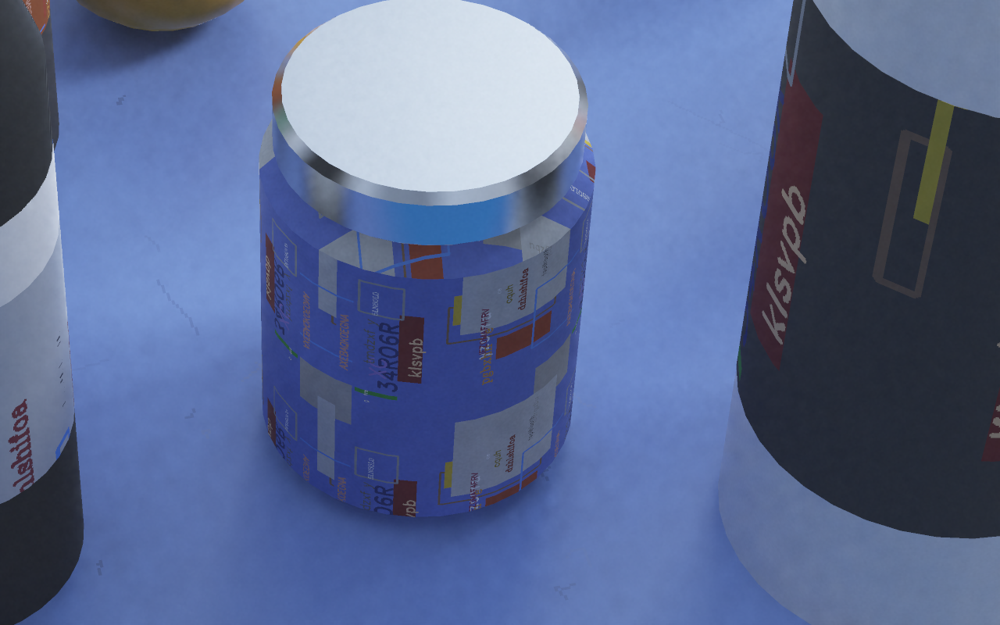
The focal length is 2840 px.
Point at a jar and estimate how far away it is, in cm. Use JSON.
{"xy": [423, 255], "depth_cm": 58.5}
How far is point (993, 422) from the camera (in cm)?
57.1
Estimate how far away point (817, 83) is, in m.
0.543
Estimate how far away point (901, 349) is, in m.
0.563
